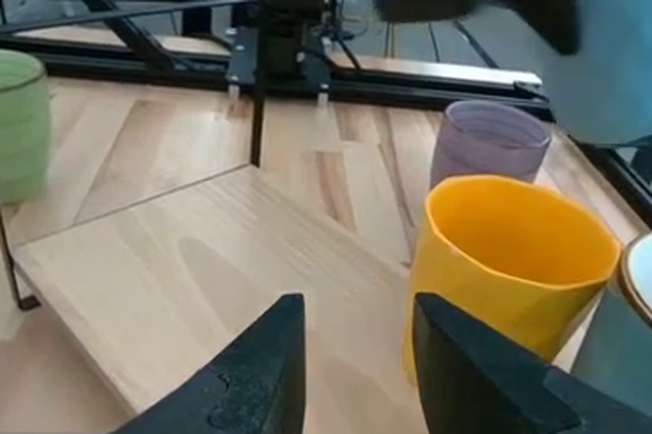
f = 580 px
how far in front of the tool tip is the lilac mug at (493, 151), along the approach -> About 0.335 metres.
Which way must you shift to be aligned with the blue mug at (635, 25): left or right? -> Right.
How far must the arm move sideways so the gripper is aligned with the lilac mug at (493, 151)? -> Right: 0.128 metres.
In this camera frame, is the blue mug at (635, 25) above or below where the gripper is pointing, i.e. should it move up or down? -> Up.
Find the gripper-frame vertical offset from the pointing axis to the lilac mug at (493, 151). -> Down: 0.052 metres.
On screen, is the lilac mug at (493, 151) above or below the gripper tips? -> Above.
